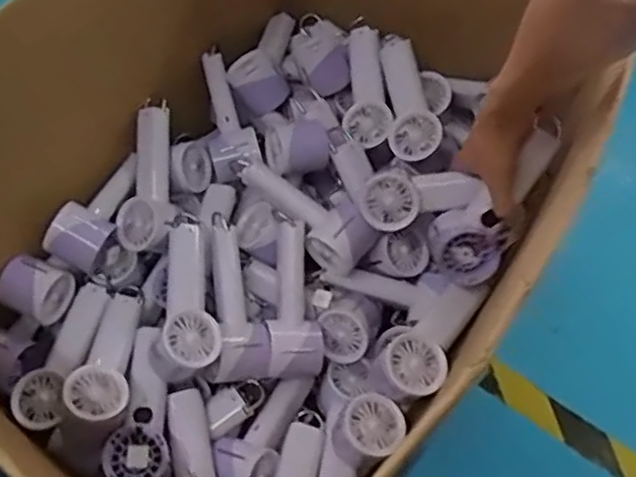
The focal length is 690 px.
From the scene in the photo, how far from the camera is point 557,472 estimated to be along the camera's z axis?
82.9cm

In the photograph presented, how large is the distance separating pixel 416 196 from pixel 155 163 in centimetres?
31.2

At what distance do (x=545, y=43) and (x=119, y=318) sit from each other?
1.713 ft

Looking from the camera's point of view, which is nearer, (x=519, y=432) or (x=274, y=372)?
(x=274, y=372)

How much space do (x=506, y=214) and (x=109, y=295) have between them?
45.0 cm

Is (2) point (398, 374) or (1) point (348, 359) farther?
(1) point (348, 359)

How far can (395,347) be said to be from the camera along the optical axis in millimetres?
713

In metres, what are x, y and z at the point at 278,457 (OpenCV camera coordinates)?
(-0.042, 0.232, 0.735)

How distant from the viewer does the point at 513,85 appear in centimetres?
55.6

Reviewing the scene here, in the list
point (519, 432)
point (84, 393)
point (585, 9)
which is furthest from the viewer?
point (519, 432)

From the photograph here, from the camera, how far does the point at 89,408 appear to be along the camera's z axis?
65.9cm

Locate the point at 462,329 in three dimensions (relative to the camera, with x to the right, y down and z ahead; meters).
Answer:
(0.153, 0.096, 0.748)

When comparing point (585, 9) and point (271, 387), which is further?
point (271, 387)

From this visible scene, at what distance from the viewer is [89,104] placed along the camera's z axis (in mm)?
801

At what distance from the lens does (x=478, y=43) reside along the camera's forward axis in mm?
1023

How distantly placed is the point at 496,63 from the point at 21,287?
74.2cm

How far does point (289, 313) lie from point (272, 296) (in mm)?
79

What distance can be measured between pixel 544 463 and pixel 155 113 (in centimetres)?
62.0

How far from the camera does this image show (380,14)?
0.944 m

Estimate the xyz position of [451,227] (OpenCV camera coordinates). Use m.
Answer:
(0.139, -0.012, 0.729)

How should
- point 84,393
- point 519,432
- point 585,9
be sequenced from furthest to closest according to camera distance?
1. point 519,432
2. point 84,393
3. point 585,9

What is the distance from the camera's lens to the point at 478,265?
2.409 feet

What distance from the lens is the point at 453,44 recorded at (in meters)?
1.016
